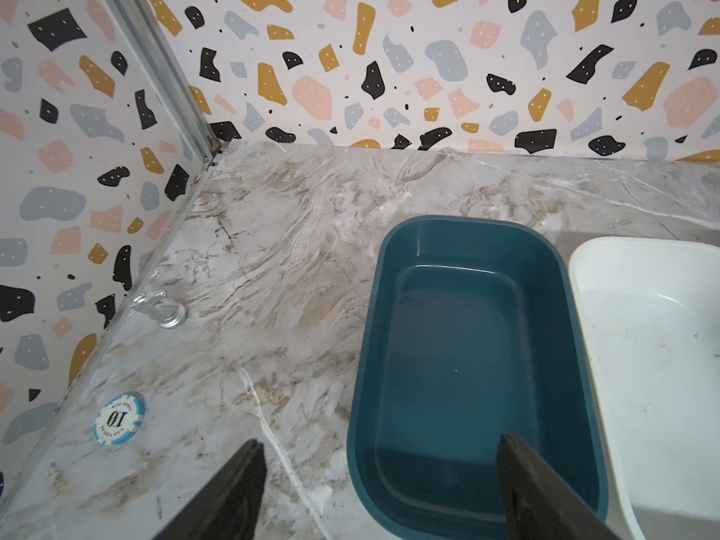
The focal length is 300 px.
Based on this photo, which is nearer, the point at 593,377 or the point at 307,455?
the point at 593,377

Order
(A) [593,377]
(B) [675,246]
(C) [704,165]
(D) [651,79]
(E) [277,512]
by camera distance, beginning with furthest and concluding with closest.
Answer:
1. (C) [704,165]
2. (D) [651,79]
3. (B) [675,246]
4. (E) [277,512]
5. (A) [593,377]

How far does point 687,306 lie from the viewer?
10.98 inches

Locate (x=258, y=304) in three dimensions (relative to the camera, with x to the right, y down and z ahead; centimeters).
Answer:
(-11.2, 3.7, 33.9)

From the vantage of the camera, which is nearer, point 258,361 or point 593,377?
point 593,377

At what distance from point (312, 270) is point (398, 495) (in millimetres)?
224

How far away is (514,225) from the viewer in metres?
0.28

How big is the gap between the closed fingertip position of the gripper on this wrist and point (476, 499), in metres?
0.19

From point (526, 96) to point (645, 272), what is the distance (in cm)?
25.6

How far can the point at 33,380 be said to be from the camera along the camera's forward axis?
1.075 feet

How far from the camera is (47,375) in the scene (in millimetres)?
339

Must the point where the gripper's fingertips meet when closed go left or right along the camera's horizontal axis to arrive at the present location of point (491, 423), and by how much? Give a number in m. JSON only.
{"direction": "right", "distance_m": 0.107}

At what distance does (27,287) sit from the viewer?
321mm

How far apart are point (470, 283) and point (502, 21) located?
284mm

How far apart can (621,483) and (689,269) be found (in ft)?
0.69

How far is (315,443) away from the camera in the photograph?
26.0 centimetres

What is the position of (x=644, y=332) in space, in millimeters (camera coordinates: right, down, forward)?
(277, 57, 278)

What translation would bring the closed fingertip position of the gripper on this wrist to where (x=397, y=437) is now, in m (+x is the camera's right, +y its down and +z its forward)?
(0.027, 0.078, 0.157)

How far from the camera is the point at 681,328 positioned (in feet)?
0.90

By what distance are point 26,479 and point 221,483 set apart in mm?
345

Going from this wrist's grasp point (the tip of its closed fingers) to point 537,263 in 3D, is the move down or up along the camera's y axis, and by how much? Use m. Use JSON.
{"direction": "up", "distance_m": 0.060}

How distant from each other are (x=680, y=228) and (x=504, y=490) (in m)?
0.44

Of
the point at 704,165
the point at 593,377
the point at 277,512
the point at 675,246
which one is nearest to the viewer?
the point at 593,377

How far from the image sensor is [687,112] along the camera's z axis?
38.1 centimetres

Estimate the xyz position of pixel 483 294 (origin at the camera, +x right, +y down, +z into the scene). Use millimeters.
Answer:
(130, 25, 311)

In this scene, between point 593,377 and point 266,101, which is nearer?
point 593,377

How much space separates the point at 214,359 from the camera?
31.0cm
